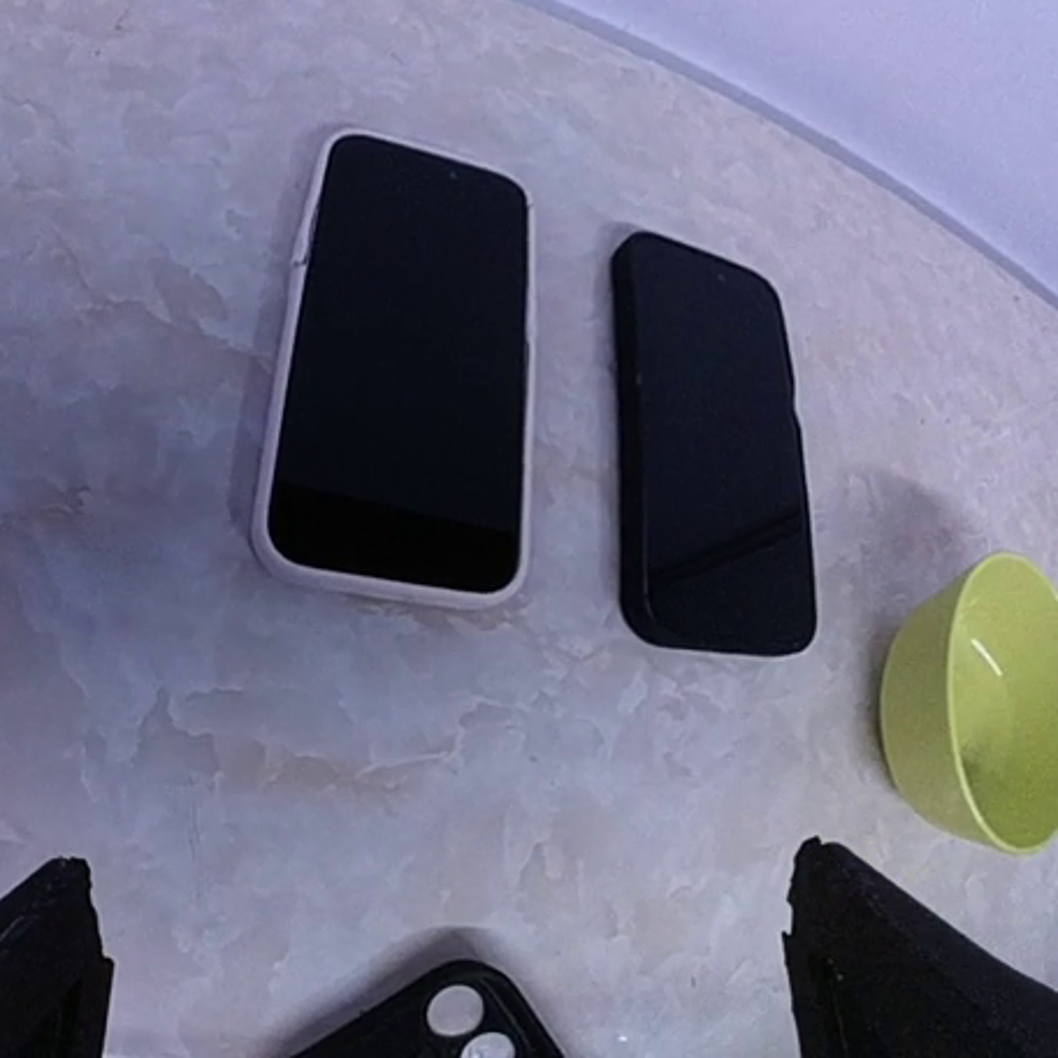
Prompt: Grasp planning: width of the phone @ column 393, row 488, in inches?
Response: Approximately 2.9in.

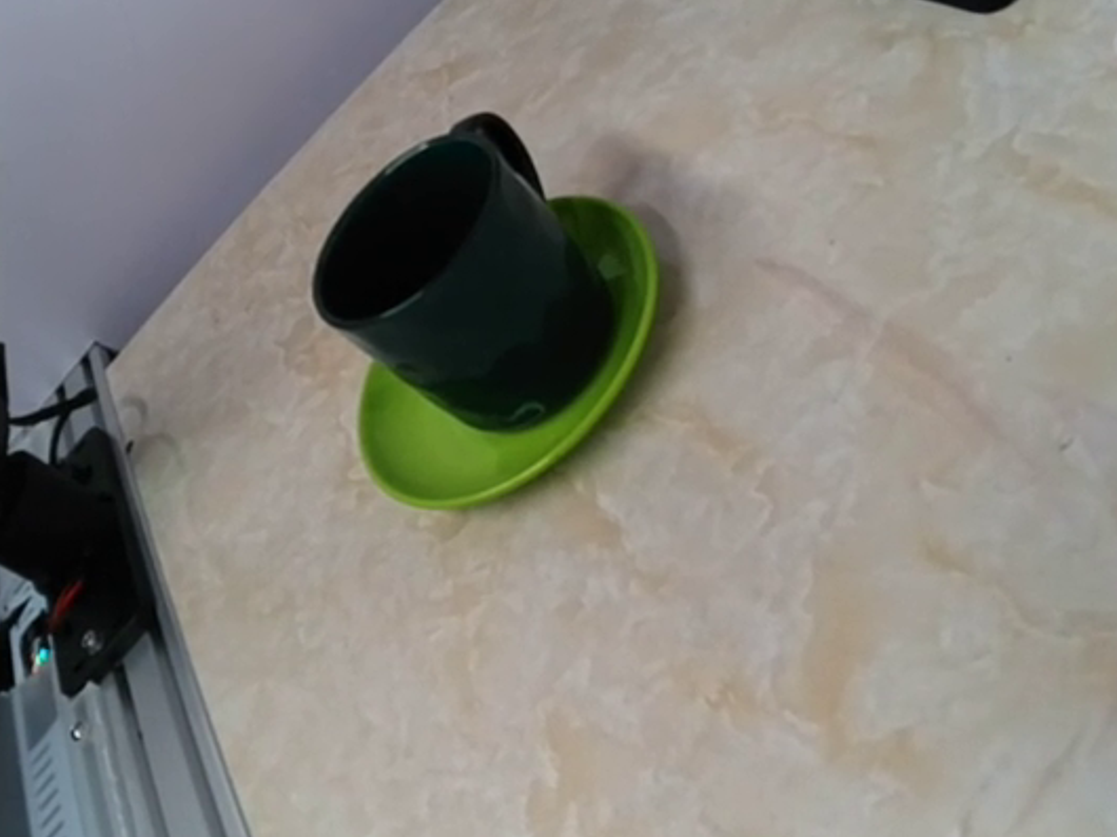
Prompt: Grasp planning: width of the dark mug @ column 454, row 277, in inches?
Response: Approximately 3.3in.

